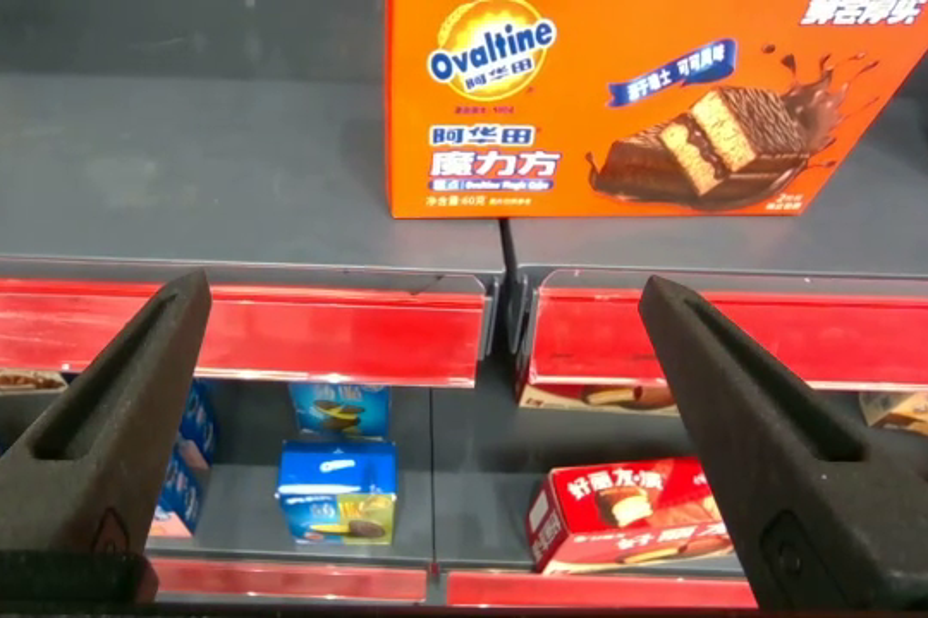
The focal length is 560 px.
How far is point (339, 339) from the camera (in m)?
0.221
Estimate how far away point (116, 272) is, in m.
0.219
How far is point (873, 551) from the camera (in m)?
0.064
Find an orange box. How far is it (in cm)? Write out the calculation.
Location: (652, 103)
Endpoints: (385, 109), (882, 109)
Span in pixels = 882 - 385 = 497 px
Physical span ≈ 17.4 cm
Depth = focal length * physical span / span in pixels = 560 * 17.4 / 497 = 19.6 cm
